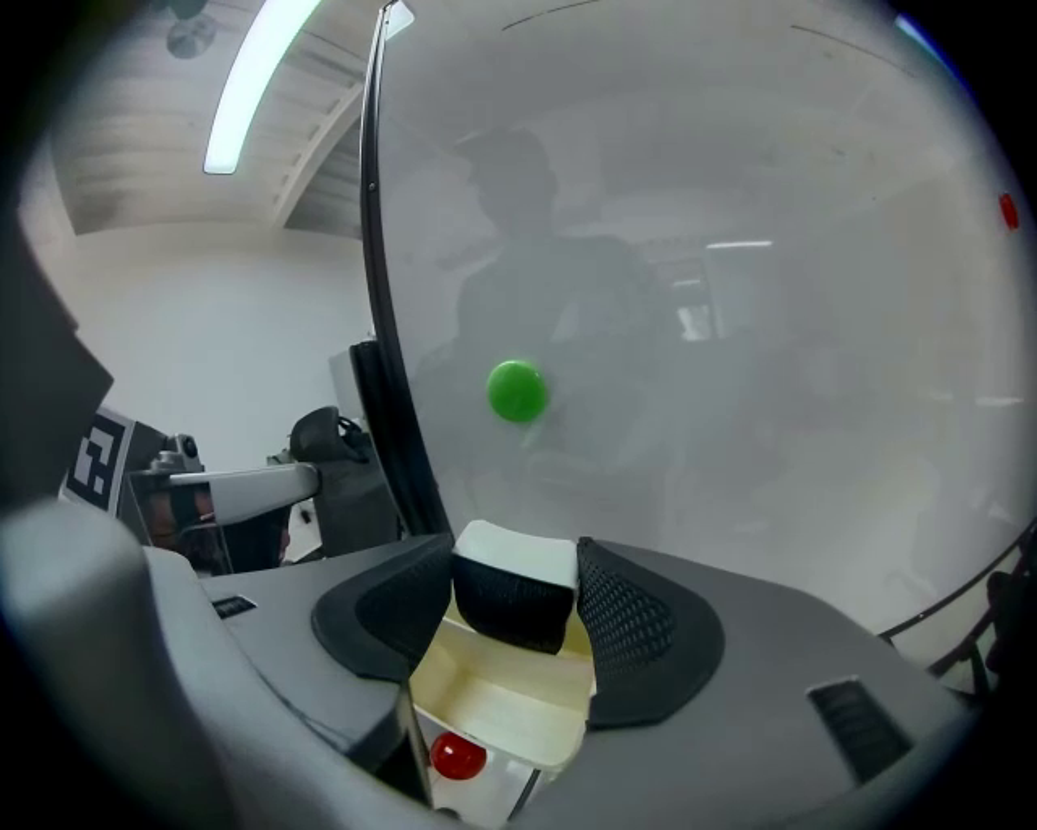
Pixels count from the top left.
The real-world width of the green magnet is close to 34 mm.
